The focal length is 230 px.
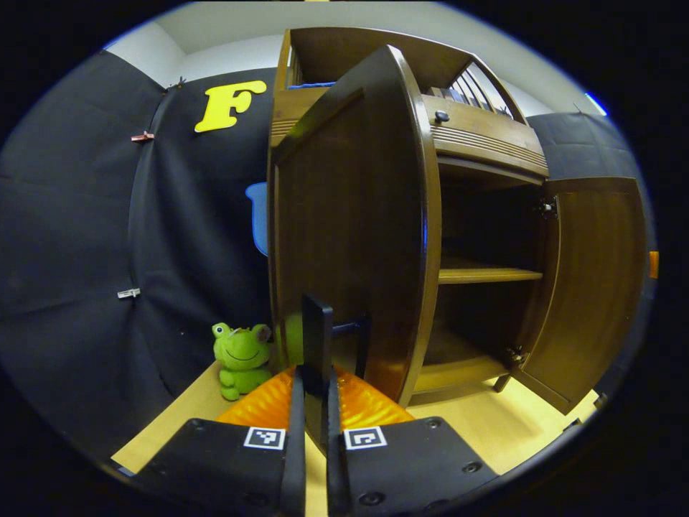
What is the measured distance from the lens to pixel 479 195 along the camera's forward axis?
63.4cm

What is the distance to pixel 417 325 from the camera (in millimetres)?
114

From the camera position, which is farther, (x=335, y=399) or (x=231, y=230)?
(x=231, y=230)

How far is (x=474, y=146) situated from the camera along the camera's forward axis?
317mm

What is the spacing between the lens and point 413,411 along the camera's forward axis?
1.370 ft

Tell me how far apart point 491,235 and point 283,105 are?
64.0 cm

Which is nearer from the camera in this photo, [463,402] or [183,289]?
[463,402]

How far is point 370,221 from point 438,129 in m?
0.322

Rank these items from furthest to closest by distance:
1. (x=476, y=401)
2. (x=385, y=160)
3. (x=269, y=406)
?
(x=476, y=401) > (x=385, y=160) > (x=269, y=406)

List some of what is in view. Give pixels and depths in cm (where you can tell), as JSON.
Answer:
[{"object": "floor", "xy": [501, 431]}, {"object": "dark handle", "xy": [318, 338], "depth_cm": 10.7}, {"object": "green frog toy", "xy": [240, 357], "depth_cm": 43.8}, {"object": "shoe cabinet", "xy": [479, 143], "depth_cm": 31.6}, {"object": "shelf", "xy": [486, 274], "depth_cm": 37.1}]

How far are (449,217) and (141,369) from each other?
4.371 feet

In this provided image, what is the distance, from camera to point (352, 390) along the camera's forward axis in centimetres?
9.9

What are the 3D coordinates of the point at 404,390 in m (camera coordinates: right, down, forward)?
(0.041, 0.093, 0.120)

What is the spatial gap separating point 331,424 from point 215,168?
2.926 feet

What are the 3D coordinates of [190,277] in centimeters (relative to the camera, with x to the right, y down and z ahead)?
(-57.8, 8.1, 72.5)

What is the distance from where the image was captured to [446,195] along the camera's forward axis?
648mm

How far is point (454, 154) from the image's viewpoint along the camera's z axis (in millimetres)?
323

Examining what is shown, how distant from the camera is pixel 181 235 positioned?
27.24 inches
